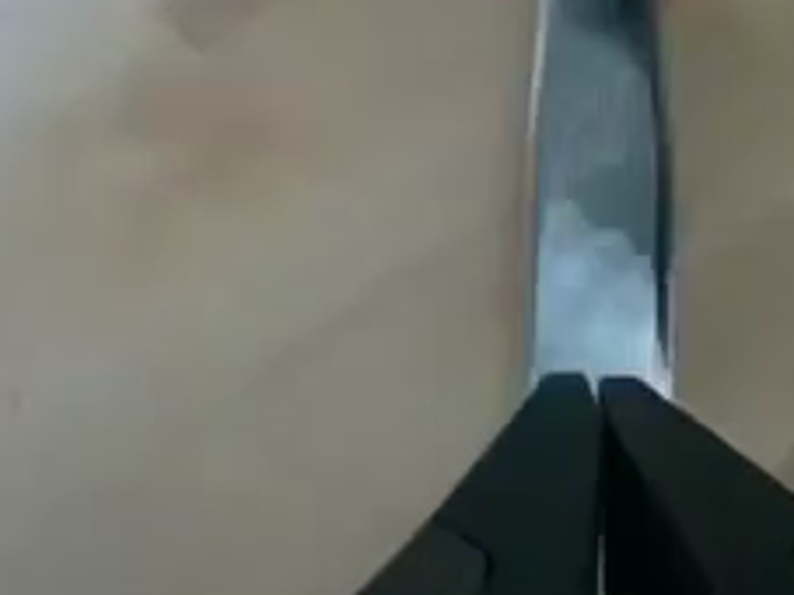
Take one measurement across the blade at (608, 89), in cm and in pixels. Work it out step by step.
Actual size ≈ 1.9 cm
Edges: (533, 89), (662, 89)
Size in pixels = 662 - 533 = 129 px
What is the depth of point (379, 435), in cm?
14.8
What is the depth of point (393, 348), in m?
0.153
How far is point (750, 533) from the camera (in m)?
0.072
